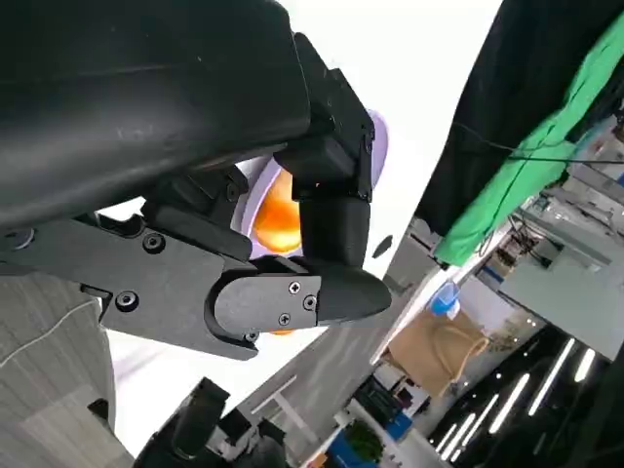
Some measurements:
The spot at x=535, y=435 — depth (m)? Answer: Roughly 4.110 m from the viewpoint.
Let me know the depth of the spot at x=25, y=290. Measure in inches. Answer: That's 39.8 in.
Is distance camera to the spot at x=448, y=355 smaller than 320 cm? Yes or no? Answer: yes
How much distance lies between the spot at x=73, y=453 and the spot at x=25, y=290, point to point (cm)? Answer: About 110.3 cm.
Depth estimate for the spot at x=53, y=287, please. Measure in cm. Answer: Estimated at 106.7 cm.
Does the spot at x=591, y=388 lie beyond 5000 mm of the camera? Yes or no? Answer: no
